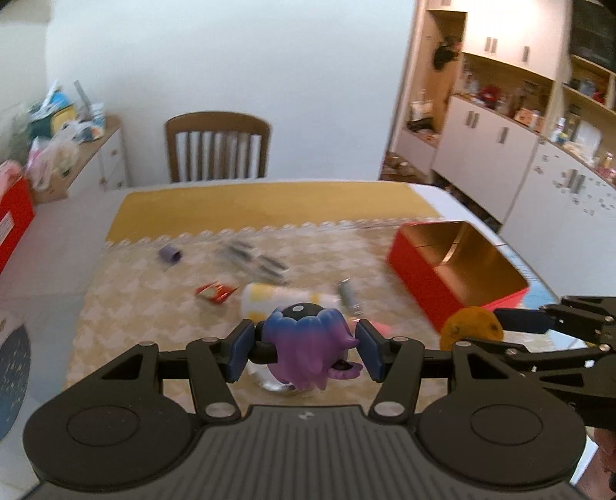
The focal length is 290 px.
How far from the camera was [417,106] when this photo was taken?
2.63 meters

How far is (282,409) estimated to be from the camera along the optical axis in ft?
0.20

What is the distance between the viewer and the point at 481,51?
1.58 metres

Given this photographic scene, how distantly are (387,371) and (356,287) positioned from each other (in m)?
0.30

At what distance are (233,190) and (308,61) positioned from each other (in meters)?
0.83

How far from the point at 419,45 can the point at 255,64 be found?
2.37 m

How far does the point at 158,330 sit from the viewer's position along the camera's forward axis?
29.5 centimetres

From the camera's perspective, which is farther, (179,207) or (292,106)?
(292,106)

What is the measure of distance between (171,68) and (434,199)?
1.04m

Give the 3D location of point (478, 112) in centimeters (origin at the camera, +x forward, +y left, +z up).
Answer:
(185.1, -143.5, 119.5)

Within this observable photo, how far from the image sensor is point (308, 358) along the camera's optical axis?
125mm

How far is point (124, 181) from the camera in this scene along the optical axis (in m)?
0.99

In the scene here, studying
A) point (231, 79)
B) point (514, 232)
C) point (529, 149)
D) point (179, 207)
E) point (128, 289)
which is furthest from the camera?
point (514, 232)

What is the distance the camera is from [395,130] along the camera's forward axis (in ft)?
9.46

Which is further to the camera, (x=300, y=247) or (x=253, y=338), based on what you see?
(x=300, y=247)

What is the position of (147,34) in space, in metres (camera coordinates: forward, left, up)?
(0.714, 0.596, 0.840)

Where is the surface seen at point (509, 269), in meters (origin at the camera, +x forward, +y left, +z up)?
(0.389, -0.337, -0.021)

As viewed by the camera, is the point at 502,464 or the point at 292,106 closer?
the point at 502,464

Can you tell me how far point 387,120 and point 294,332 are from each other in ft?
4.72

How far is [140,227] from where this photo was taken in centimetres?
43.4

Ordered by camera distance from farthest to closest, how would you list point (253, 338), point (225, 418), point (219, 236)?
1. point (219, 236)
2. point (253, 338)
3. point (225, 418)

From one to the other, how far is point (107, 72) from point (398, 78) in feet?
4.26

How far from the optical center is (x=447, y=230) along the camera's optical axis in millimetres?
465
